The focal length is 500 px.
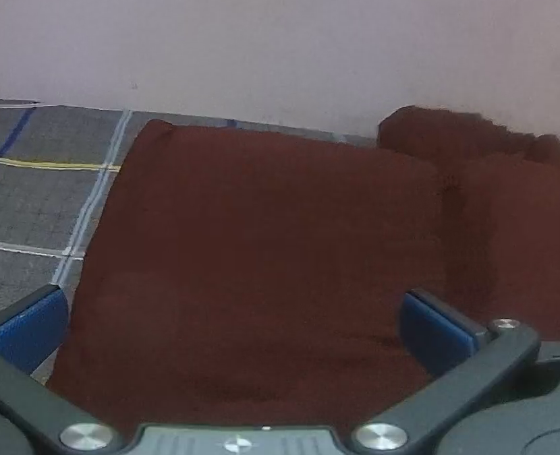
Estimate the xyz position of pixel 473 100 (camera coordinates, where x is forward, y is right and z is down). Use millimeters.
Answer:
(425, 178, -111)

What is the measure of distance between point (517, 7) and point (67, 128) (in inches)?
16.52

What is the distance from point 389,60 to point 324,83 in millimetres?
61

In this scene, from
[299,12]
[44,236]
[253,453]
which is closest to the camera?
[253,453]

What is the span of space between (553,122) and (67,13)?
46.8 cm

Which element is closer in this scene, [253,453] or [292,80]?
[253,453]

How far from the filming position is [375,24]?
15.46 inches

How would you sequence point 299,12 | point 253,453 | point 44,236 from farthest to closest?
point 299,12 > point 44,236 > point 253,453

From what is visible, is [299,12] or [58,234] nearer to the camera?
[58,234]

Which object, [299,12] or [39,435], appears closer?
[39,435]

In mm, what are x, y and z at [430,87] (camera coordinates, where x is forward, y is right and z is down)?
(421, 136, -121)

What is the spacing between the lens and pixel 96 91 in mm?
432

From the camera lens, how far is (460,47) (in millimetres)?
399

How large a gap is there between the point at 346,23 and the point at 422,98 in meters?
0.10

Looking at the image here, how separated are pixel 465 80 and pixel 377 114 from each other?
0.286ft

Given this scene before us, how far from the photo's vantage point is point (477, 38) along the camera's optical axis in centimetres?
39.3

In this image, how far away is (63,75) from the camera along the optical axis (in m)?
0.42

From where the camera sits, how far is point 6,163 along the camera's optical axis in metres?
0.37

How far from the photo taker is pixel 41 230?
31.7cm

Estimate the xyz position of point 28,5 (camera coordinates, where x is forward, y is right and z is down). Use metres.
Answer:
(0.381, -0.227, -0.199)

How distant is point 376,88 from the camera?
424mm

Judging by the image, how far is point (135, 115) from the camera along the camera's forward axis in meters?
0.44

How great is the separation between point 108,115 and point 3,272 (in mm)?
209
